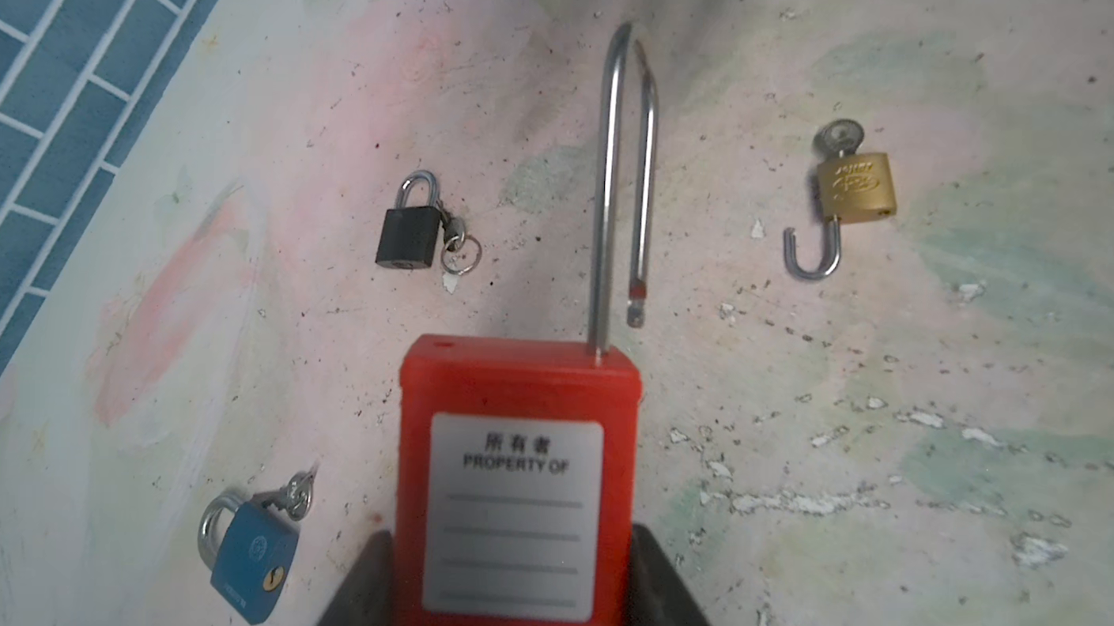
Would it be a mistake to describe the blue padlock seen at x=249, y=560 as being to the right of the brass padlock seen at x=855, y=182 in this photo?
yes
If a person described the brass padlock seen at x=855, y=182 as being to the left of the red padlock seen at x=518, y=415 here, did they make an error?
yes
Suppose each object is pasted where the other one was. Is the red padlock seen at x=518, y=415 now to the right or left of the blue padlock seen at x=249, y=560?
left
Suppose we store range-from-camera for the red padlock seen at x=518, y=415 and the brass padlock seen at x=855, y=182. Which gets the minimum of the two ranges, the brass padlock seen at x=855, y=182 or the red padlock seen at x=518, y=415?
the red padlock
